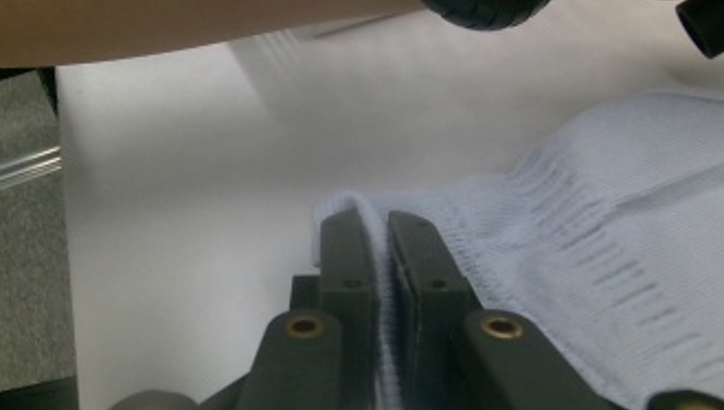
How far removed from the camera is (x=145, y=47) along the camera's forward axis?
0.527ft

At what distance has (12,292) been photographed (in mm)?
988

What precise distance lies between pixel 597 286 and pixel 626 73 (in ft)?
0.419

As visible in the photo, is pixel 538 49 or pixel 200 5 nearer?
pixel 200 5

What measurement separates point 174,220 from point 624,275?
0.146m

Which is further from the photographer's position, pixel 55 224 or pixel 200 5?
pixel 55 224

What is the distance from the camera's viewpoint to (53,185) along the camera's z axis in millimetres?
1187

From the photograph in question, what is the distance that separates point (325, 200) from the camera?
6.72 inches

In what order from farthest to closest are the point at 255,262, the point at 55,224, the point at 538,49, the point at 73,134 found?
the point at 55,224 → the point at 538,49 → the point at 73,134 → the point at 255,262

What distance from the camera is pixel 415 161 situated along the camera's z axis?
185 mm

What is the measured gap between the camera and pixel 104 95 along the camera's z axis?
221mm

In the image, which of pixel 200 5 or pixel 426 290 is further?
pixel 200 5

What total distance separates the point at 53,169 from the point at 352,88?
4.245 feet

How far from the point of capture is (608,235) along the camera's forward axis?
14.2 centimetres

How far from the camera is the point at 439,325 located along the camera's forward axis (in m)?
0.077

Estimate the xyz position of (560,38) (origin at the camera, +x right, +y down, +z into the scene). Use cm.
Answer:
(9.3, -7.9, 23.4)

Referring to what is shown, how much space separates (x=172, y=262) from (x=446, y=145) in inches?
4.38

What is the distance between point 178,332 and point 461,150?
4.79 inches

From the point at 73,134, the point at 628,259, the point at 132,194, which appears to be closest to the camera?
the point at 628,259

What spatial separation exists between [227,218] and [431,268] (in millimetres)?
106

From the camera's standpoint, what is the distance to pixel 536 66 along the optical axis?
0.722 ft

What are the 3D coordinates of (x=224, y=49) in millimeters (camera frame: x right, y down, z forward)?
(-70, -79, 240)

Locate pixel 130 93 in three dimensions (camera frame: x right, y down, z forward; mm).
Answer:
(-110, -53, 220)
